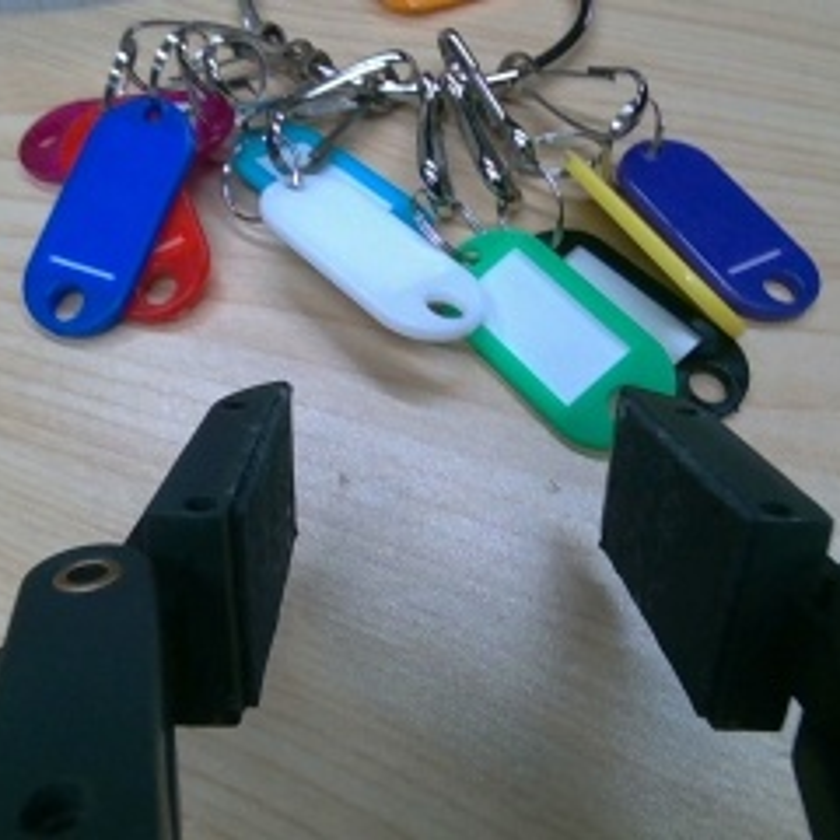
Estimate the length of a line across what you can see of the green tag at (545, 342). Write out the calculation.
Real size ≈ 2.2 cm
Opposite edges: (507, 381), (596, 292)
Apparent size = √((596 - 507)² + (381 - 292)²) = 126 px
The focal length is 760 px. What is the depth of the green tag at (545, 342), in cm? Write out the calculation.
Depth = focal length × real size / apparent size = 760 × 2.2 / 126 = 13.3 cm
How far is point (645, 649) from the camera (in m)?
0.109
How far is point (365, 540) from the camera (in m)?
0.118
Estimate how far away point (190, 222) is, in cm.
14.0
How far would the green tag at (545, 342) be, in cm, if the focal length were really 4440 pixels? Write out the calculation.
Depth = focal length × real size / apparent size = 4440 × 2.2 / 126 = 77.5 cm
